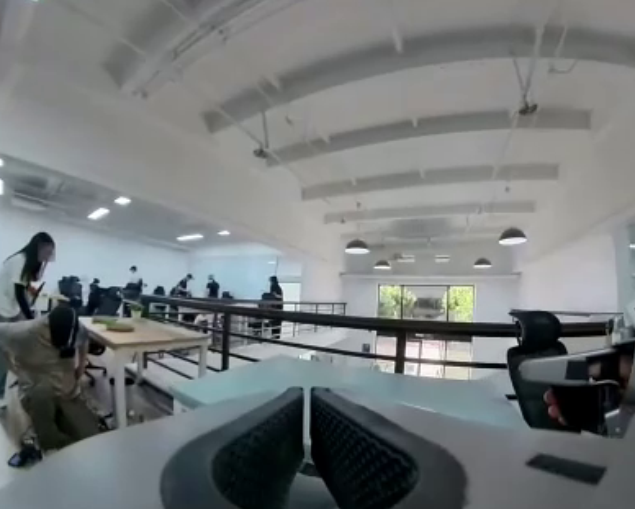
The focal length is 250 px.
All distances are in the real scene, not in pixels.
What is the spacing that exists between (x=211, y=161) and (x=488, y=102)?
4094 millimetres

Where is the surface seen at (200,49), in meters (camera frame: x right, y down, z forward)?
(-1.096, -2.006, 1.864)

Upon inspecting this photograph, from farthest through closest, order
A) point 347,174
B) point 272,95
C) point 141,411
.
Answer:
point 347,174
point 272,95
point 141,411

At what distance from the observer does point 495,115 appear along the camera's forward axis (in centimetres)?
294.2

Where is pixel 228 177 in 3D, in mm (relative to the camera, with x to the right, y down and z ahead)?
(-1462, -1288, 3853)

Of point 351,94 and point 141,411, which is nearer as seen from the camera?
point 141,411

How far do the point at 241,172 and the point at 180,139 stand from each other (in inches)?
50.50

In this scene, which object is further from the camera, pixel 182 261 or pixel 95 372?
pixel 182 261

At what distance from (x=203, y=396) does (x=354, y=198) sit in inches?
221.08

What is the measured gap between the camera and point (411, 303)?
590.9 centimetres

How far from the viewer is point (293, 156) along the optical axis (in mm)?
4259

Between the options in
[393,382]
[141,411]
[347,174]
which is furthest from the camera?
[347,174]

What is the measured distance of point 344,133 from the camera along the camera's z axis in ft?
12.69

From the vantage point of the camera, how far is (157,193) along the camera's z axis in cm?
269.5

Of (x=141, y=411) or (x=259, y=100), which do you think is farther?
(x=259, y=100)

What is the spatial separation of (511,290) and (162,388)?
24.851 feet

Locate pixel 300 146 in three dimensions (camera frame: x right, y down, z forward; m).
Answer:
(-0.290, -1.919, 4.189)

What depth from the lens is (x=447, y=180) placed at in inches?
178.78

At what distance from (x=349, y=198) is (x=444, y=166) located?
89.06 inches

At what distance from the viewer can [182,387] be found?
30.47 inches

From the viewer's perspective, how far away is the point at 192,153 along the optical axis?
3170mm

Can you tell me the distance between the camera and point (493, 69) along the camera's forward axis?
2.19m

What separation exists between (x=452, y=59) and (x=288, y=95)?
1.89 metres
